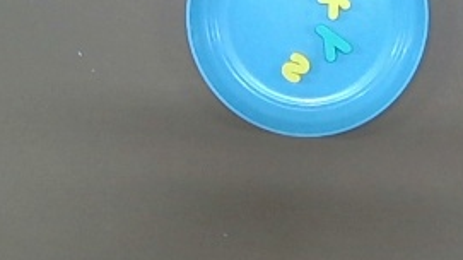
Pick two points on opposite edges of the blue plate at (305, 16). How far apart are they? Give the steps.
Physical size: about 19.7 cm
Opposite edges: (187, 16), (427, 16)
Apparent size = 427 - 187 = 240 px
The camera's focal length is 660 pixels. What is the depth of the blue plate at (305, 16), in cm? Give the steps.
Depth = focal length * physical size / apparent size = 660 * 19.7 / 240 = 54.2 cm
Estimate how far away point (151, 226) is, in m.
0.585
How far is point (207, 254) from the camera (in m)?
0.587
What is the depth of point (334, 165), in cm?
57.9
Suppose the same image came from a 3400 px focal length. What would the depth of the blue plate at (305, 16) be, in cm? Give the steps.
Depth = focal length * physical size / apparent size = 3400 * 19.7 / 240 = 279.1 cm
